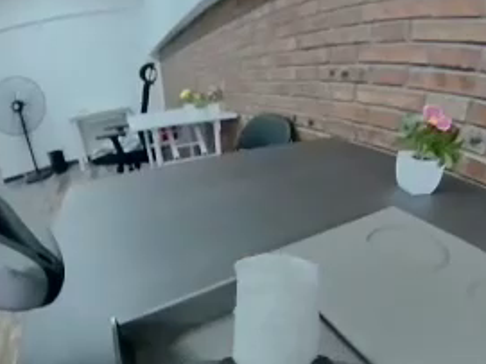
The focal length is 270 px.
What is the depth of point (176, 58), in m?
2.424
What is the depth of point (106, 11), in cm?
252.4
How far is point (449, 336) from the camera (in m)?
0.160
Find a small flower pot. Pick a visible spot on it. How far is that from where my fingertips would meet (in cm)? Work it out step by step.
Where the fingertips would meet: at (263, 350), depth ~ 10.7 cm
Small flower pot: at (425, 162), depth ~ 44.5 cm
Ahead = object depth - fingertip depth = 44.5 - 10.7 = 33.8 cm
Right of the fingertips ~ 26.7 cm
Down from the fingertips ~ -16.2 cm
Distance = sqrt(ahead**2 + right**2 + down**2) = sqrt(33.8**2 + 26.7**2 + (-16.2)**2) = 46.0 cm
